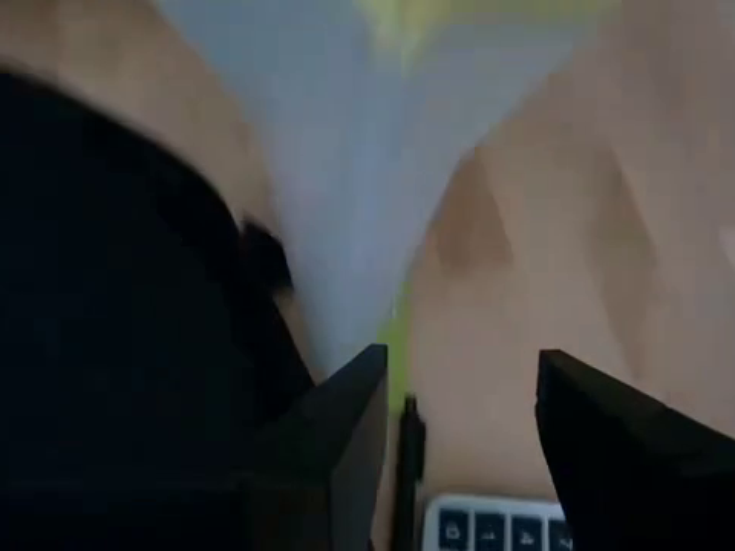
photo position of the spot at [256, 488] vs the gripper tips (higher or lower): lower
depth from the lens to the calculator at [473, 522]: 24.2 centimeters
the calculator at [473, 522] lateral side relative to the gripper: right
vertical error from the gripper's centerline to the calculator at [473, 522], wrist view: 13.9 centimeters down
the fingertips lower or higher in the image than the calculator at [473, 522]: higher
